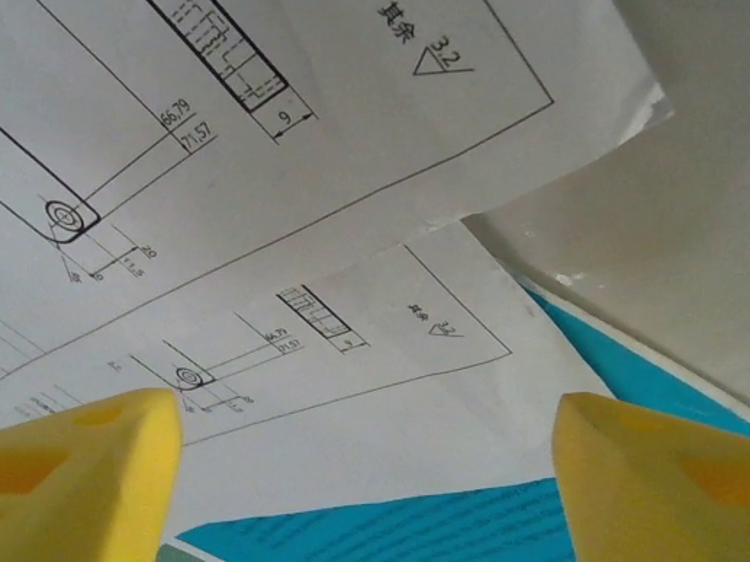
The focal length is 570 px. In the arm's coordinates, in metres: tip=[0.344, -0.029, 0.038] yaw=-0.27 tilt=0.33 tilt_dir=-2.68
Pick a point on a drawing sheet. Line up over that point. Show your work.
Drawing sheet: at (209, 86)
Where the gripper would land: (398, 308)
Error right in the picture ≈ -0.032 m
Error up in the picture ≈ 0.044 m
Picture right, in the arm's axes = (cos(yaw), sin(yaw)) = (cos(-0.27), sin(-0.27)) = (0.964, -0.267)
Picture up, in the arm's axes = (-sin(yaw), cos(yaw)) = (0.267, 0.964)
Move = error right * picture right + error up * picture up = -0.032 * (0.964, -0.267) + 0.044 * (0.267, 0.964) = (-0.019, 0.051) m
Target = tip + move = (0.344, -0.029) + (-0.019, 0.051) = (0.325, 0.022) m
Length of the move = sqrt((-0.019)^2 + 0.051^2) = 0.054 m
Already lined up (within 0.02 m)? 0.054 >= 0.02, so no
